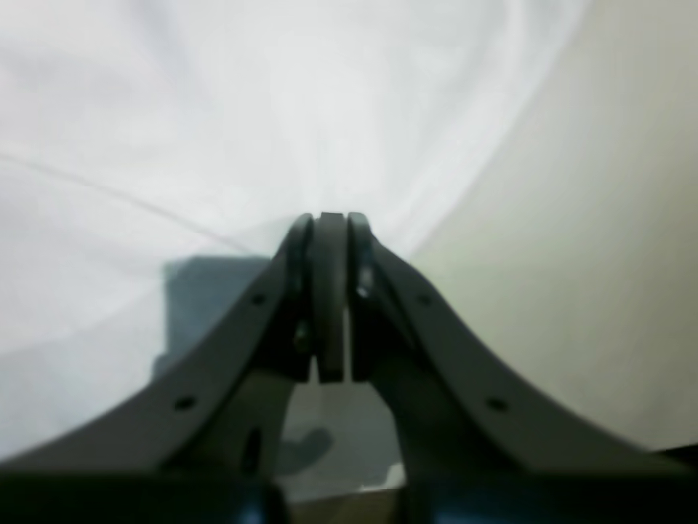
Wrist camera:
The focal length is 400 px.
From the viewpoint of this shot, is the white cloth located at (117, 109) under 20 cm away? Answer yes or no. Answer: Yes.
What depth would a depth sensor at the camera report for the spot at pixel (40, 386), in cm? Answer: 12.8 cm.
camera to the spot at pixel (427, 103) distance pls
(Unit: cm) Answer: 13.5 cm.
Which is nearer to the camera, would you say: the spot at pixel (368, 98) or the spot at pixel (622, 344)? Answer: The spot at pixel (368, 98).
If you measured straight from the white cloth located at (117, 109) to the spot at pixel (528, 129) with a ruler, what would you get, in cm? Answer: 13.6 cm.
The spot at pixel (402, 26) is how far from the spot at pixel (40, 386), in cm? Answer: 16.3 cm.
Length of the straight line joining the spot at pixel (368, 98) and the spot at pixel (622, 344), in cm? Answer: 15.2 cm.
